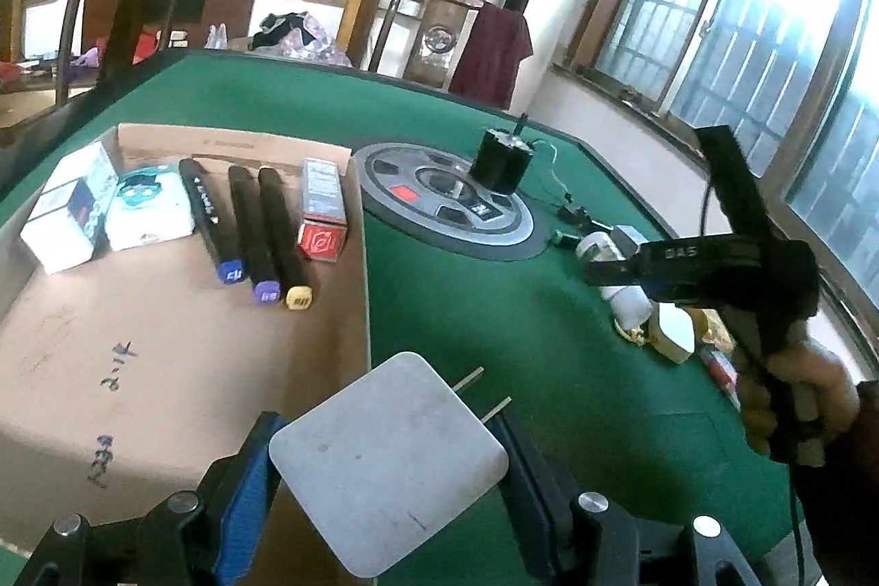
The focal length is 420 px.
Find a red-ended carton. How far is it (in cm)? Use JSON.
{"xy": [323, 224], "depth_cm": 23.7}
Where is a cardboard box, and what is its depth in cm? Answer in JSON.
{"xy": [29, 369], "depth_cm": 14.3}
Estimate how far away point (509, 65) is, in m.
1.122
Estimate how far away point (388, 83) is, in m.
0.649
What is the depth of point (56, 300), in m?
0.173
